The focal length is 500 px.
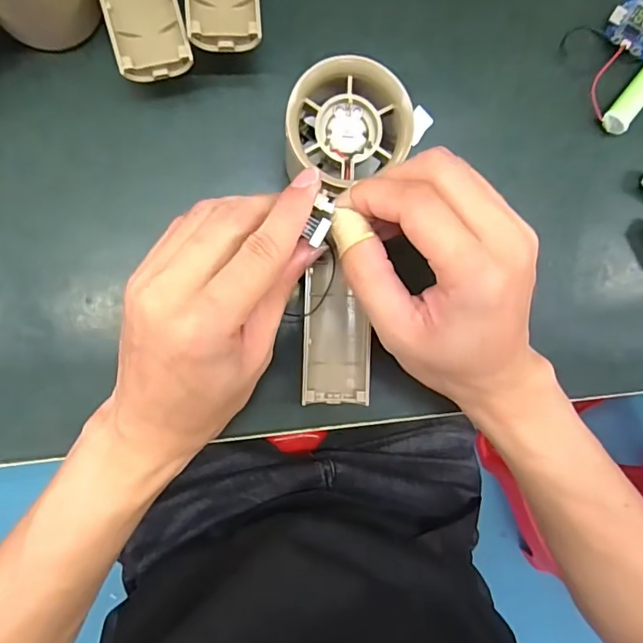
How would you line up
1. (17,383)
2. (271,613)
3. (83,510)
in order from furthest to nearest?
(271,613)
(17,383)
(83,510)

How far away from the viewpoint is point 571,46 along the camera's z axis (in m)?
0.292

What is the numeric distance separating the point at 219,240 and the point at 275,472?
11.85 inches

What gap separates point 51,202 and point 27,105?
0.050 metres

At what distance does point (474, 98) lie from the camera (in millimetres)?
288

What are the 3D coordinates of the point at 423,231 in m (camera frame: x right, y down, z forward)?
(0.039, -0.034, 0.190)

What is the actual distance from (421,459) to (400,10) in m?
0.373

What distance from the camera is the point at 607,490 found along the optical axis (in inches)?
10.26

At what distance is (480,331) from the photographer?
0.651 feet

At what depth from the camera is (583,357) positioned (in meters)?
0.294

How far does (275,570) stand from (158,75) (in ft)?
1.007

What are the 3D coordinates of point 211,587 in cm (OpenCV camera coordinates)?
(-7.3, 17.8, 32.3)

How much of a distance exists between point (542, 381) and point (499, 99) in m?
0.164

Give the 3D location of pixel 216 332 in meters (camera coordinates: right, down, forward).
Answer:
(-0.040, 0.004, 0.190)

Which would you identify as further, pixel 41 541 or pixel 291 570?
pixel 291 570

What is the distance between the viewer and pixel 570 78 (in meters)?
0.294

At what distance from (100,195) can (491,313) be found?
8.21 inches

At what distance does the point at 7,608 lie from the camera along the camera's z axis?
235 mm

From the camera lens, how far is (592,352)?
0.293 metres

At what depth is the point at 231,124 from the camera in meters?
0.276

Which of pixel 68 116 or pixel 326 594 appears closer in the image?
pixel 68 116

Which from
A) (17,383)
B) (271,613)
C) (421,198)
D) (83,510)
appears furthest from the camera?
(271,613)

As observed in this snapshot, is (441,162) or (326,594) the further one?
(326,594)
